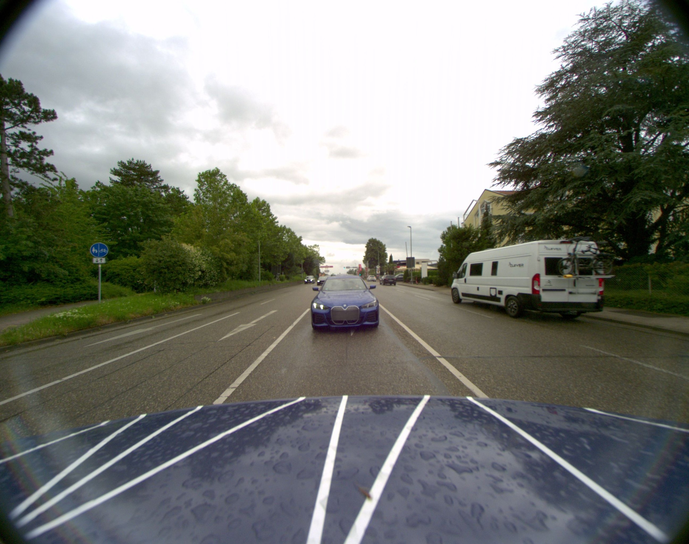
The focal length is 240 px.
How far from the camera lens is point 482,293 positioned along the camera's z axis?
967cm

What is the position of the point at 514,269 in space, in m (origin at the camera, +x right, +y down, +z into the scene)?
(5.54, -0.16, 7.95)

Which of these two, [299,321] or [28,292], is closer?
[299,321]

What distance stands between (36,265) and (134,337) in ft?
44.3

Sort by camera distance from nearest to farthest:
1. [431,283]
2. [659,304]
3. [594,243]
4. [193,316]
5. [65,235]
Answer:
[594,243]
[659,304]
[193,316]
[65,235]
[431,283]

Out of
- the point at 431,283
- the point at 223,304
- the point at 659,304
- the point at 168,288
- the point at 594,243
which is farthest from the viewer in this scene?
the point at 431,283

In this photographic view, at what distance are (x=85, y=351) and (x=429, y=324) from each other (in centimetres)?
914

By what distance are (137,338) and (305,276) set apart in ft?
173

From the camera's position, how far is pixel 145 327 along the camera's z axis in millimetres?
8726

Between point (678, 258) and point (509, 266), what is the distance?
883 cm

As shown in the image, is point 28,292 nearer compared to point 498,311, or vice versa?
point 498,311

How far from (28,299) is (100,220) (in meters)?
24.3

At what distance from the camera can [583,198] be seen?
11.8 m

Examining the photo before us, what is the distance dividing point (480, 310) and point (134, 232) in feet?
149

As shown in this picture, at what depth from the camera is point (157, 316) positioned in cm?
1067

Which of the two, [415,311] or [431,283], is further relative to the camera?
[431,283]

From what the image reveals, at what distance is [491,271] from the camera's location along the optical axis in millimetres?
9709

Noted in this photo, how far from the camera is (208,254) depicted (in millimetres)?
16464

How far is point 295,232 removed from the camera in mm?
50693

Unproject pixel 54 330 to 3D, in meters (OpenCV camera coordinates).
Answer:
(-8.50, 1.62, 7.06)

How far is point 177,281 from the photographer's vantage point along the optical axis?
13709mm

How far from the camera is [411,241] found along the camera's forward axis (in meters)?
37.3

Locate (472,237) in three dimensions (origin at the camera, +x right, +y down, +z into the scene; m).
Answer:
(11.60, -3.39, 22.21)
